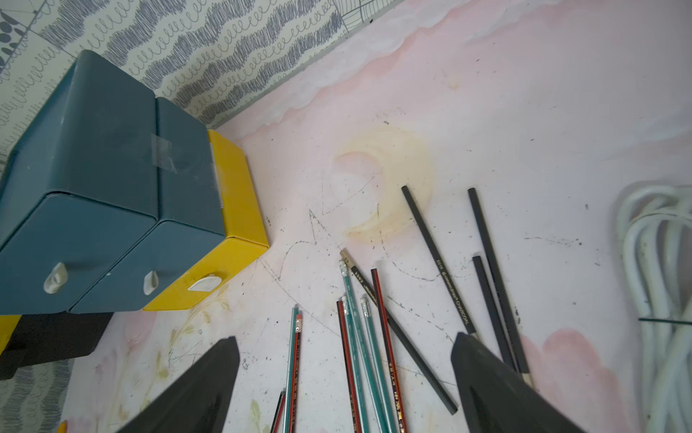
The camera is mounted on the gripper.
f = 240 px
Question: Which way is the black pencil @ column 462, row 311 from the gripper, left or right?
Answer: right

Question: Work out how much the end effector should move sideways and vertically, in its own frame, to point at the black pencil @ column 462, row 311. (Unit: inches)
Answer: right: 4.3in, down: 3.5in

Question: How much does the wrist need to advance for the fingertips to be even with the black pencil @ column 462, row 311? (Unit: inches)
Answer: 3.9in

